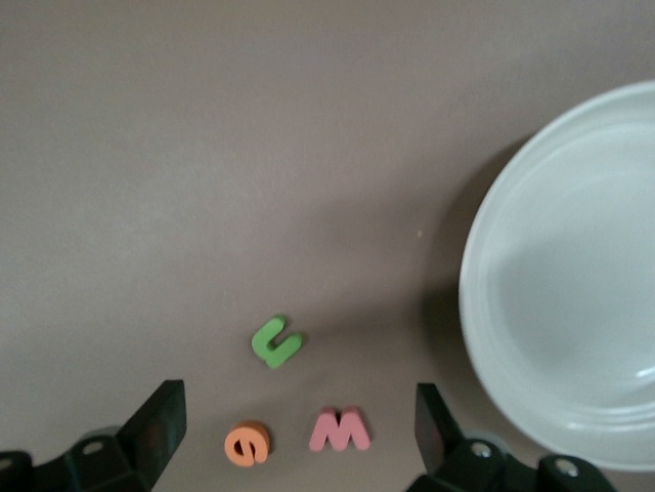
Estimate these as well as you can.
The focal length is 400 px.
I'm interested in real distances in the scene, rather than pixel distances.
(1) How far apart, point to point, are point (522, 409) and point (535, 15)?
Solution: 21.1 cm
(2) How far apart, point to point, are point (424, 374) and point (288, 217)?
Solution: 12.1 cm
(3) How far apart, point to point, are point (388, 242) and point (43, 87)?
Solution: 21.2 cm
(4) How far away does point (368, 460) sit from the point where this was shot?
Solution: 24.1 cm
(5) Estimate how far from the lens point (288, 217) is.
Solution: 22.4 cm
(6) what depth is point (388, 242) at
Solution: 22.3 cm
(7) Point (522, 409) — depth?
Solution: 21.5 cm
